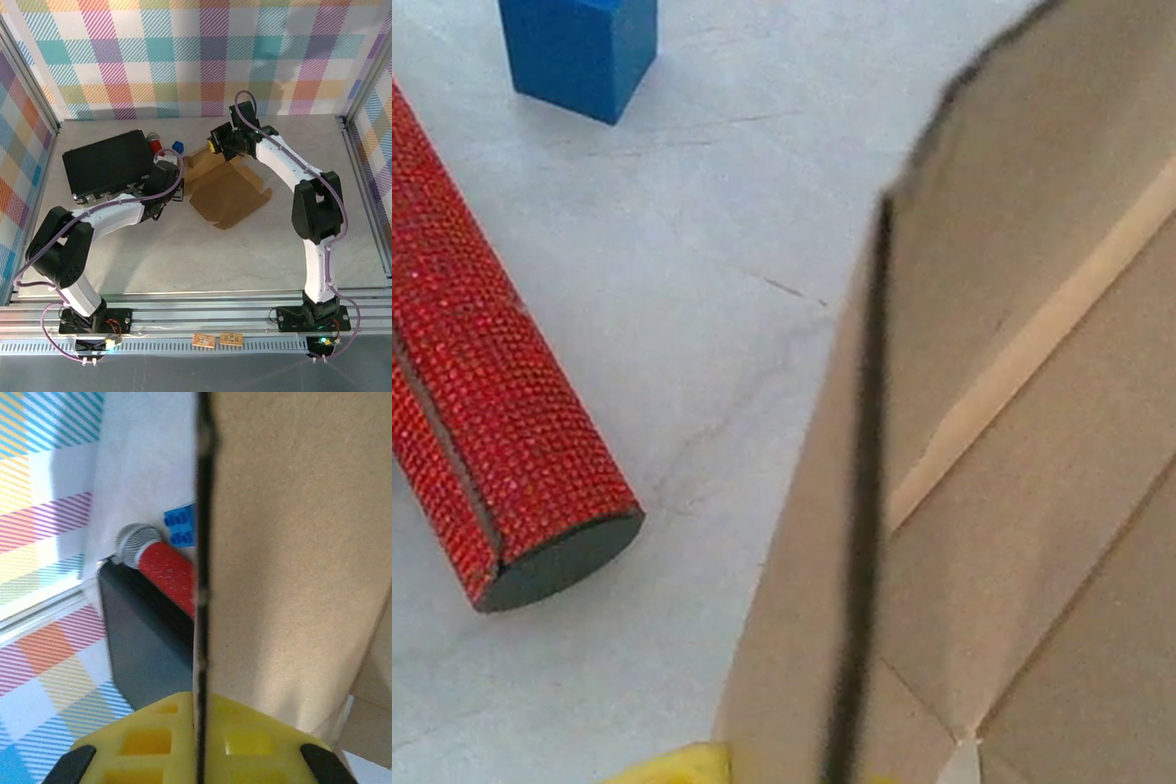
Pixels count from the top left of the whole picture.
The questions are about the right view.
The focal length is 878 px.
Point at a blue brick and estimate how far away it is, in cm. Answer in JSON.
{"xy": [577, 16], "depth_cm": 21.7}
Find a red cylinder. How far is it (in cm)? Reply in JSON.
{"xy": [395, 259], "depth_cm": 17.9}
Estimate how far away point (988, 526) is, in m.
0.197
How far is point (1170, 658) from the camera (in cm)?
19.5
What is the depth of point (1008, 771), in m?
0.181
